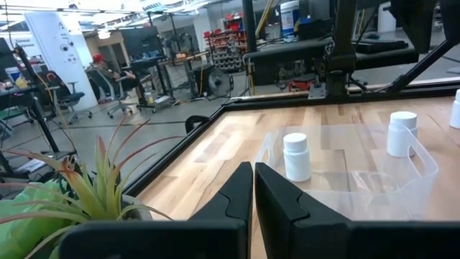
- gripper advance needed to reach the bottle at (296, 150): 225 mm.
- the plant at (96, 206) offset from the fingertips along pointing direction: 23 mm.
- tool-frame planar fingertip move to the plant at (96, 206): Left: 95 mm, down: 37 mm.
- sideways alignment to the bottle at (296, 150): Right: 86 mm.
